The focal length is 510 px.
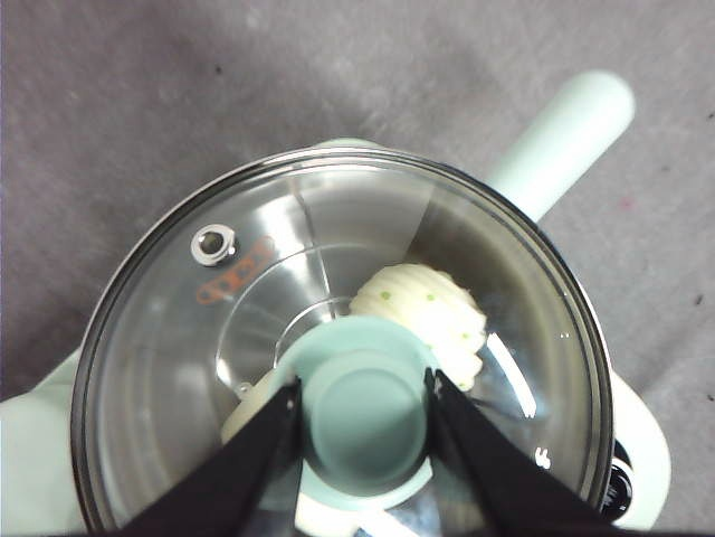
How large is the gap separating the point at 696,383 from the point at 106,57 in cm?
42.0

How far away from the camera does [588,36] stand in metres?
0.343

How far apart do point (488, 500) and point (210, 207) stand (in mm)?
126

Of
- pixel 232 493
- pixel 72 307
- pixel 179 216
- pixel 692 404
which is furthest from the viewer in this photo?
pixel 692 404

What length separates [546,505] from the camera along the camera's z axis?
0.071m

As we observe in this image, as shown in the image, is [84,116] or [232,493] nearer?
[232,493]

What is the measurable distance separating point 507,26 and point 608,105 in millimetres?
160

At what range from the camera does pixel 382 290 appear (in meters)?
0.185

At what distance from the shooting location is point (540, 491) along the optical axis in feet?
0.244

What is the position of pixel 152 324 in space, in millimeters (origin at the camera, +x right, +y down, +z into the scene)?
(-68, 18, 162)

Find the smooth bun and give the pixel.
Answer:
[251, 408]

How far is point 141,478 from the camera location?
15.6cm

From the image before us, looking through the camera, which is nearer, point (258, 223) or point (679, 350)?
point (258, 223)

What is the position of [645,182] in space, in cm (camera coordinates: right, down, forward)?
(18.3, -5.7, 33.5)

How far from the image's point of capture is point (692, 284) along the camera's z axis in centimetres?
33.0

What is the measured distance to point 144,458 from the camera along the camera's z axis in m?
0.158

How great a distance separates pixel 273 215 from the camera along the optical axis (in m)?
0.174

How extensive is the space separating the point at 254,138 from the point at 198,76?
5.1 centimetres
